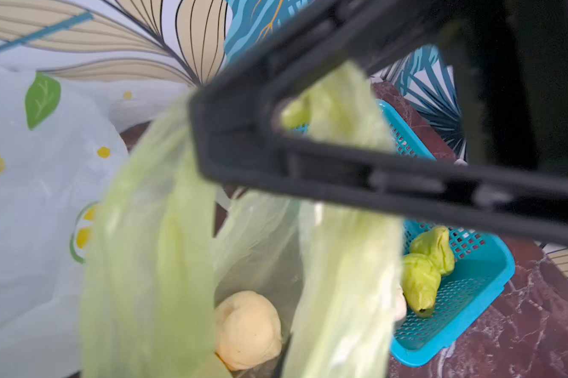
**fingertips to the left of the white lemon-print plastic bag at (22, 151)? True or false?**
False.

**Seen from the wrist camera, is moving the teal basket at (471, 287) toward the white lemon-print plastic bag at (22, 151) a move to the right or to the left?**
left

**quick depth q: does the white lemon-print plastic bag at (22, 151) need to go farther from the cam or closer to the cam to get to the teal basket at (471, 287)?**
farther

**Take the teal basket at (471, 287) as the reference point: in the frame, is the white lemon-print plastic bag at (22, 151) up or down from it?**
up

